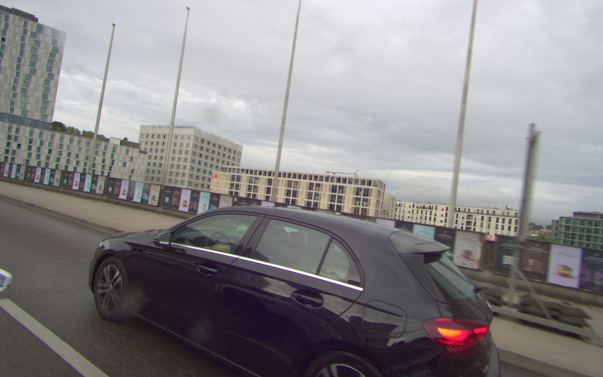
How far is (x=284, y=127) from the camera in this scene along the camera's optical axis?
11.1 metres

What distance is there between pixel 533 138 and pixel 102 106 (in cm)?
1885

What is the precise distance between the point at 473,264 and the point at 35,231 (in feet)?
34.9

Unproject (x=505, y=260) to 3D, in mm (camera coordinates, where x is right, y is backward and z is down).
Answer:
(4815, -7351, 1447)

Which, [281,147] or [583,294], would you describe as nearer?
[583,294]

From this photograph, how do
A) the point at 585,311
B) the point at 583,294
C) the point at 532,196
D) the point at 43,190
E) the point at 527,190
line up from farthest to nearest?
the point at 43,190 → the point at 583,294 → the point at 585,311 → the point at 527,190 → the point at 532,196

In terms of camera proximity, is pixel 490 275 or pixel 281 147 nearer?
pixel 490 275

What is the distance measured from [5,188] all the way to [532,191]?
74.0 feet

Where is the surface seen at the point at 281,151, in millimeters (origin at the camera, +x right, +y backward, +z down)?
(-772, -11141, -1573)

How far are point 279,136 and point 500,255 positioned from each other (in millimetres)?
7397

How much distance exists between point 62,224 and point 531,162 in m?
11.5

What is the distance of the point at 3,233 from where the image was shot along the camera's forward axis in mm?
6783

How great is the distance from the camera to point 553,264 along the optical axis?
6.94 m

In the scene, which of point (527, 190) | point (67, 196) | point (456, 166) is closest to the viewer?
point (527, 190)

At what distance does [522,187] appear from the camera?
4.80 metres

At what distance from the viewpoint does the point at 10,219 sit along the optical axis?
8.73 m

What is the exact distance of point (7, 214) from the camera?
9.44m

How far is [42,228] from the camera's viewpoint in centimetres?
794

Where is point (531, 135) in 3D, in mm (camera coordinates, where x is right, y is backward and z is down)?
(3666, -4967, -950)

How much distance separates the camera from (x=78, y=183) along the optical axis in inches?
625

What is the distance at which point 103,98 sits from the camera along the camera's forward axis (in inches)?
649

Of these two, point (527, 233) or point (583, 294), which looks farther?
point (583, 294)

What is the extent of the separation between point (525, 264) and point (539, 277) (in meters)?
0.36
